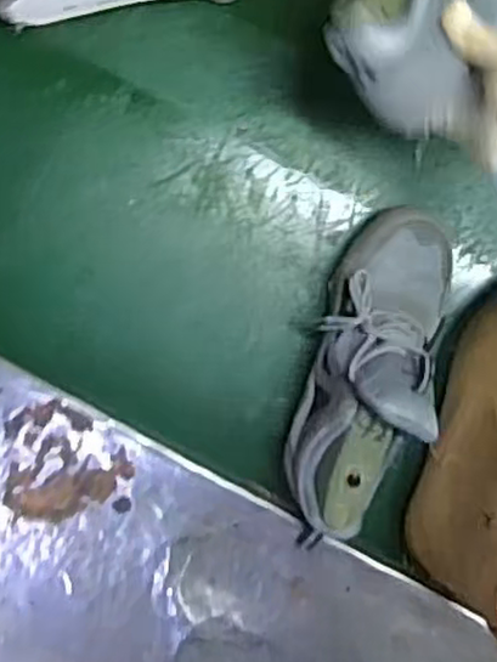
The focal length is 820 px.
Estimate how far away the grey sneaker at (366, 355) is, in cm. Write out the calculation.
Edges: (423, 212), (332, 539)
Real size across the line of sight: about 28.3 cm
Size in the image = sqrt((423 - 332)^2 + (539 - 212)^2) = 339 px
Distance from the camera = focal length * real size / size in the image = 820 * 28.3 / 339 = 68.5 cm
